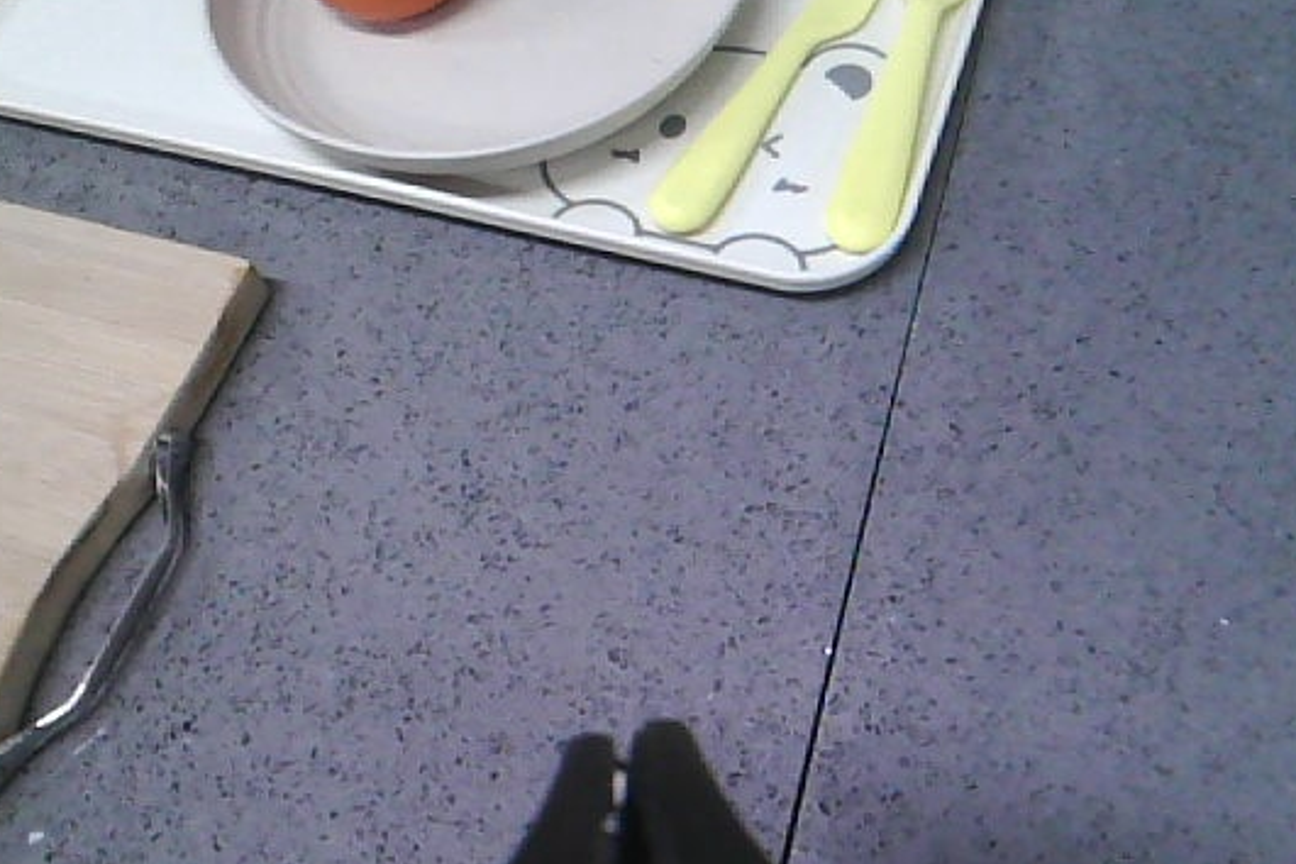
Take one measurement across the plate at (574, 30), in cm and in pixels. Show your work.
Physical size ≈ 17.0 cm
Opposite edges: (220, 53), (706, 53)
Apparent size = 706 - 220 = 486 px
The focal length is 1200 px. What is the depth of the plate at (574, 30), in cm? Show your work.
Depth = focal length · physical size / apparent size = 1200 · 17.0 / 486 = 42.0 cm
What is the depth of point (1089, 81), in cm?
40.7
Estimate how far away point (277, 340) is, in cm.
39.2
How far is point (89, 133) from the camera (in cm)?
43.4
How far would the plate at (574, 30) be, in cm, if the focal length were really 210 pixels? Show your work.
Depth = focal length · physical size / apparent size = 210 · 17.0 / 486 = 7.3 cm
